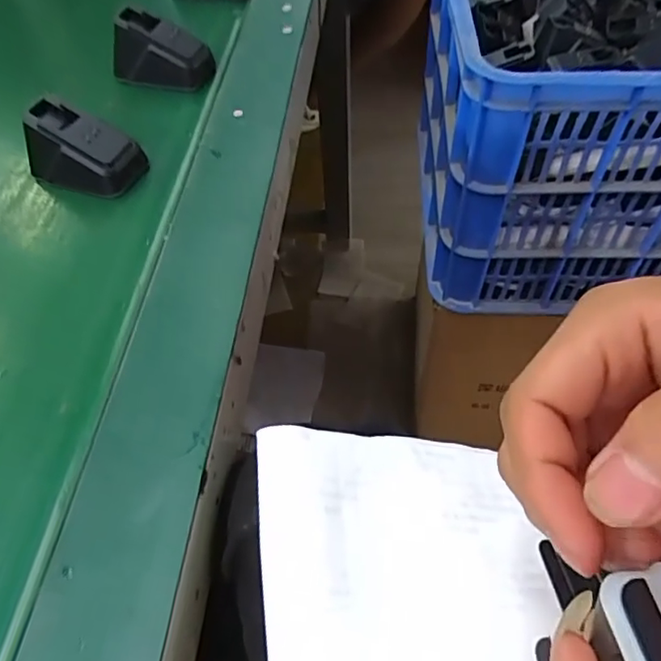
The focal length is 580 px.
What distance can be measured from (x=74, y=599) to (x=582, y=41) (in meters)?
0.61

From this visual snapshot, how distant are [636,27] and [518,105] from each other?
19.7 cm

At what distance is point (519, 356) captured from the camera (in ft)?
2.63

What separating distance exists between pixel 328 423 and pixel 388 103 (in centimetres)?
89.8

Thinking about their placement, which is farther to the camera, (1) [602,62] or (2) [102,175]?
(1) [602,62]

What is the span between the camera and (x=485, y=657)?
21.7 cm

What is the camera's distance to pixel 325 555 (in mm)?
222

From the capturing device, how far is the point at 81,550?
8.64 inches

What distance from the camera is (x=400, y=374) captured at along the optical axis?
109.9cm

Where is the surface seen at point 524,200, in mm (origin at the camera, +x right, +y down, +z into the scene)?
(190, -127, 571)

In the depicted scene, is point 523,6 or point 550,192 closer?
point 550,192

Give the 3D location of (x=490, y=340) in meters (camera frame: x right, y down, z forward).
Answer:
(0.220, 0.014, 0.797)

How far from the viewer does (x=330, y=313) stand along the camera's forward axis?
3.885ft

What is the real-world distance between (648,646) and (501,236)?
0.53 m

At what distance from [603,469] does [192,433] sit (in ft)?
0.56

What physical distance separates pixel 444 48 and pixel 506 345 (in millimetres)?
385

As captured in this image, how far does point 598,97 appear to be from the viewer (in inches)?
18.38

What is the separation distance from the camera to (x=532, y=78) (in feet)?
1.50

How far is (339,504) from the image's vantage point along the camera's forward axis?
23.5 centimetres

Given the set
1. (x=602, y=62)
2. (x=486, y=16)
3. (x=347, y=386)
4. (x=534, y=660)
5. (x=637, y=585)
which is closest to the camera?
(x=637, y=585)

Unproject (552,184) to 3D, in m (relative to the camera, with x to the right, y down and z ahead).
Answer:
(0.207, -0.136, 0.546)

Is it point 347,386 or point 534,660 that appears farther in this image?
point 347,386

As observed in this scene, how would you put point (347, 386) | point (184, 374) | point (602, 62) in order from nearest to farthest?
point (184, 374) < point (602, 62) < point (347, 386)
